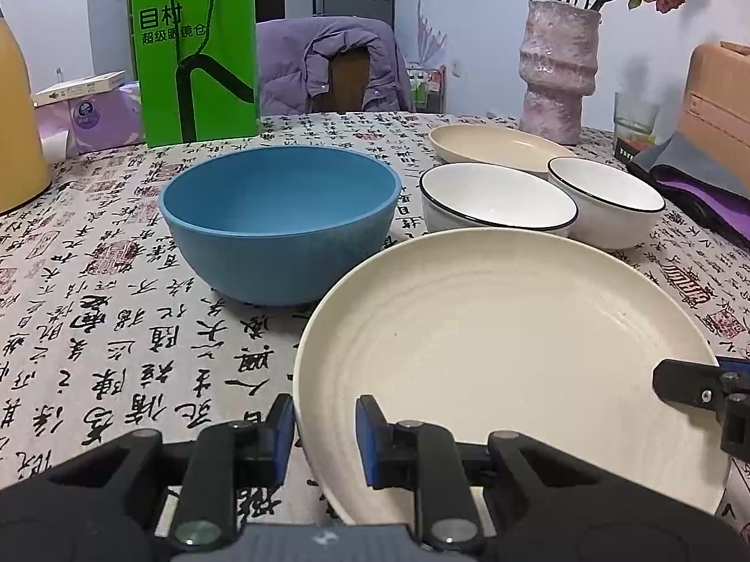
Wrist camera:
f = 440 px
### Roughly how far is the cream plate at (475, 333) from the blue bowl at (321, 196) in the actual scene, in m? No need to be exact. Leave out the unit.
0.17

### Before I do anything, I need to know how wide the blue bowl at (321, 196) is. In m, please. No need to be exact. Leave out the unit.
0.12

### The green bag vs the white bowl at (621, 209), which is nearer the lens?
white bowl

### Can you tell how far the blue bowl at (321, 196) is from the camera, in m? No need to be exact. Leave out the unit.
0.33

